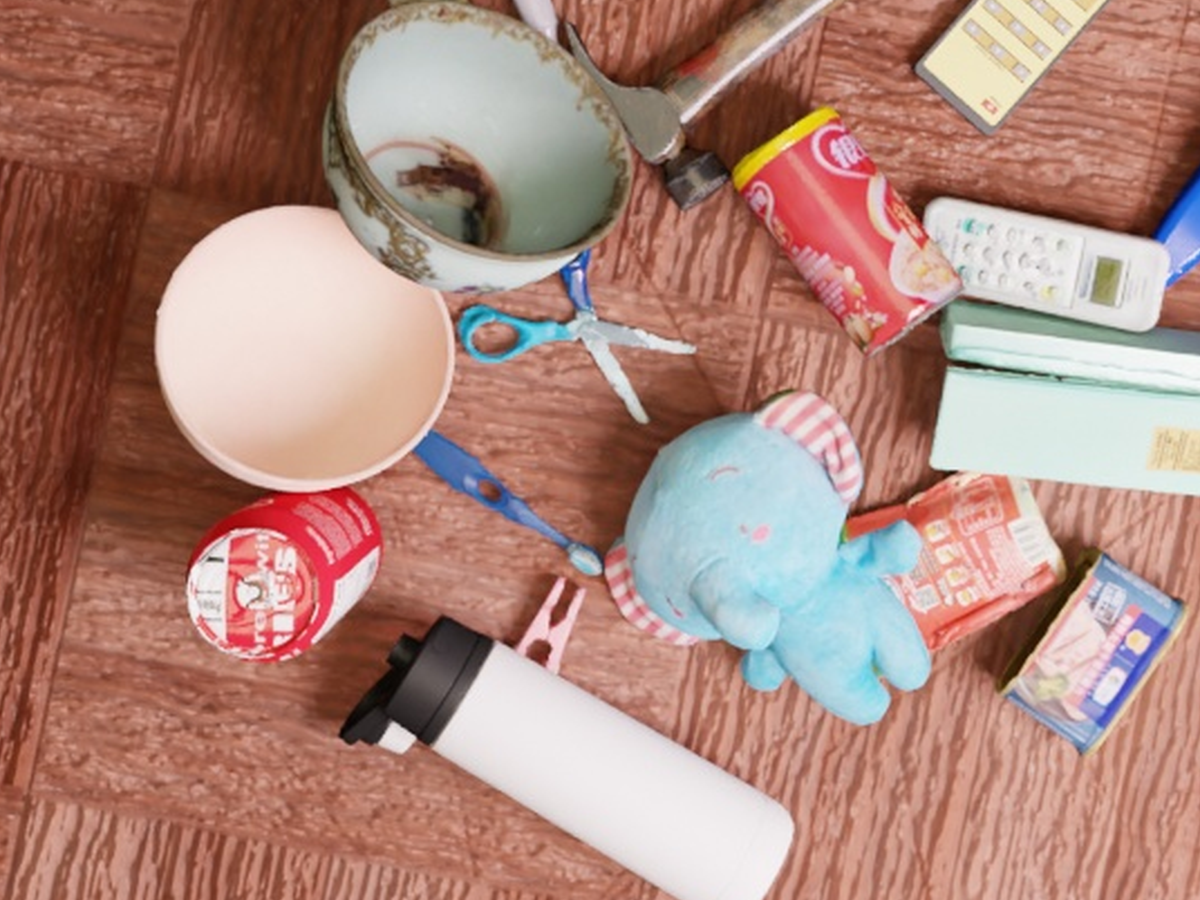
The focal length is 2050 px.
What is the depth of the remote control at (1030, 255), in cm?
110.2
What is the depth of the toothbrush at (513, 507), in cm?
110.7
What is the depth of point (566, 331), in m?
1.102
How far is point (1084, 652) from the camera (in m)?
1.077
